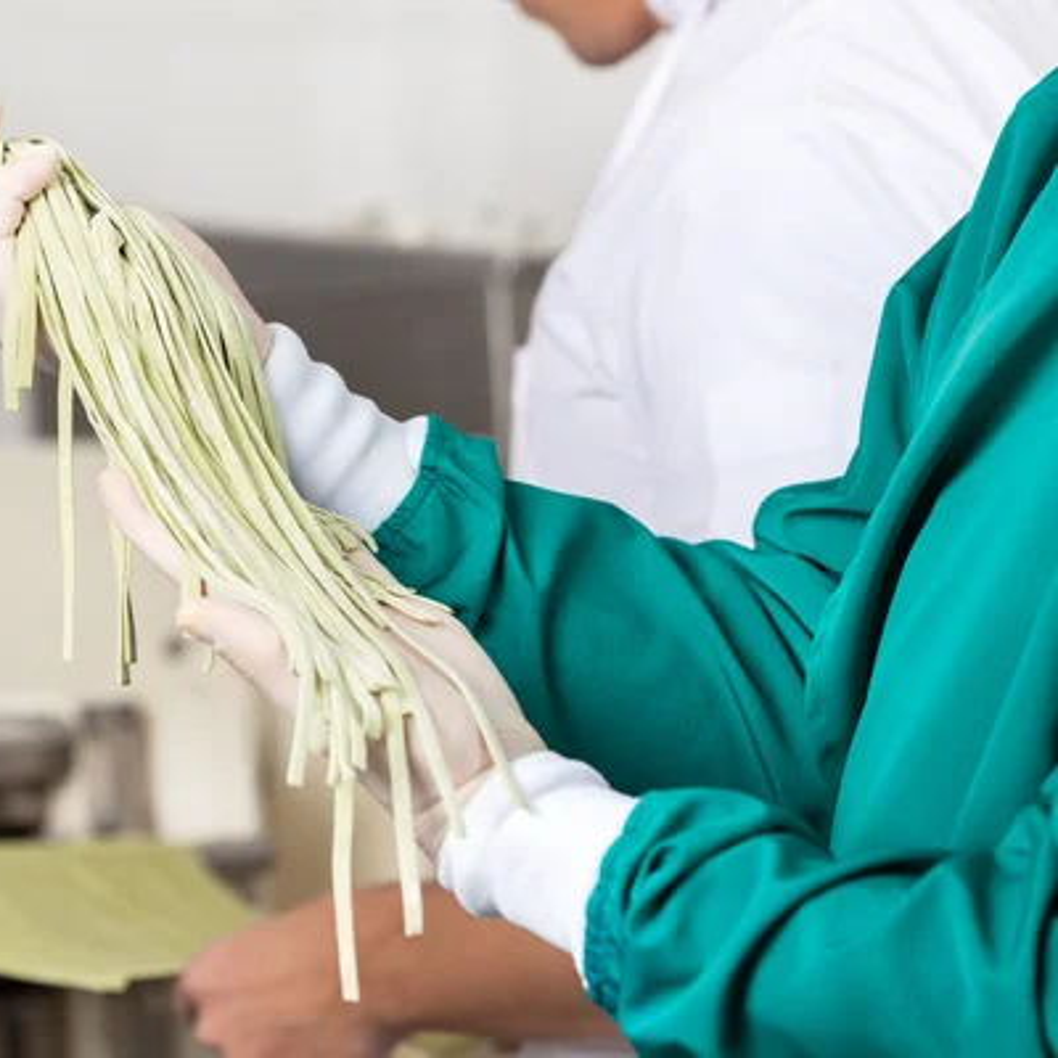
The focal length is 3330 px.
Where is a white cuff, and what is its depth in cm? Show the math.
Pixel: (538, 847)
Opposite edges: (498, 916), (583, 765)
Size in pixels = √((583 − 498)² + (916 − 765)²) = 173 px
Physical size ≈ 6.7 cm
Depth = focal length × physical size ÷ size in pixels = 3330 × 6.7 ÷ 173 = 129.0 cm
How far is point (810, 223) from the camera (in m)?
1.761
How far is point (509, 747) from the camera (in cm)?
134.7
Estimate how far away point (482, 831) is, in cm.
131.1
